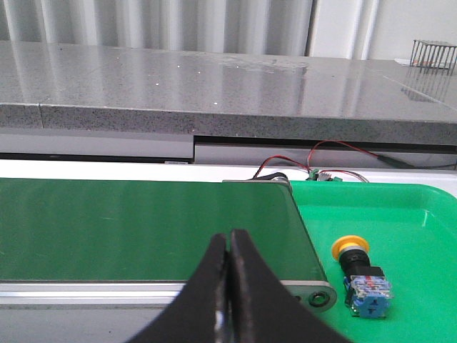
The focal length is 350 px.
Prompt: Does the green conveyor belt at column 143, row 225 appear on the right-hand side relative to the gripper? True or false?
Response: false

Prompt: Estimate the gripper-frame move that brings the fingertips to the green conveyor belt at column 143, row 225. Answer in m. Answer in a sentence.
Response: In the end effector's own frame, reaching the green conveyor belt at column 143, row 225 takes a move of 0.078 m to the left, 0.091 m down and 0.177 m forward.

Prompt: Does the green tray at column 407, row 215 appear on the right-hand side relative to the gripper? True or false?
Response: true

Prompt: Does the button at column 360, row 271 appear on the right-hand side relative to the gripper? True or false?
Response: true

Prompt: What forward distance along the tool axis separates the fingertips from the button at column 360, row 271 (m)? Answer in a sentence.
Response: For the fingertips to be even with the button at column 360, row 271, the arm must advance 0.175 m.

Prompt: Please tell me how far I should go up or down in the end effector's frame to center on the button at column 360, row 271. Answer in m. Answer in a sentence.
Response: The gripper's vertical error to the button at column 360, row 271, expressed in its own frame, is 0.139 m down.

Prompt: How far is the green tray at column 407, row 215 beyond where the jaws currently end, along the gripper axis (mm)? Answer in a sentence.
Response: The forward distance from the fingertips along the tool axis to the green tray at column 407, row 215 is 319 mm.

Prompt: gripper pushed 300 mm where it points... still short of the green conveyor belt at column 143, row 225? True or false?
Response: false

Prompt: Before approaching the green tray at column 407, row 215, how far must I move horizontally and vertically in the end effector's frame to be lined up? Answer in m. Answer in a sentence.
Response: The sideways and vertical offset from the gripper's axis to the green tray at column 407, row 215 is 0.234 m to the right and 0.158 m down.

